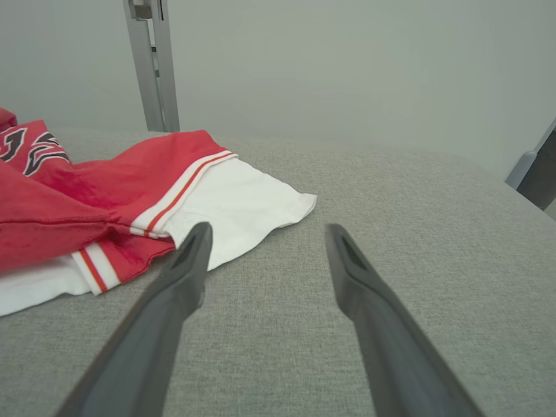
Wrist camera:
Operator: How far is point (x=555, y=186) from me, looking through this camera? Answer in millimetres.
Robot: 907 millimetres
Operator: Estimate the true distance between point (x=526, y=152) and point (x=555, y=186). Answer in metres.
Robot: 0.22 metres
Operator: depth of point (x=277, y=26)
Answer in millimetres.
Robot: 555 millimetres
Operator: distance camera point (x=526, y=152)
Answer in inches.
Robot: 32 inches
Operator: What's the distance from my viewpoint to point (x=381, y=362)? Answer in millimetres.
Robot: 65 millimetres
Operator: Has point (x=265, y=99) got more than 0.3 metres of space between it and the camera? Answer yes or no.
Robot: Yes
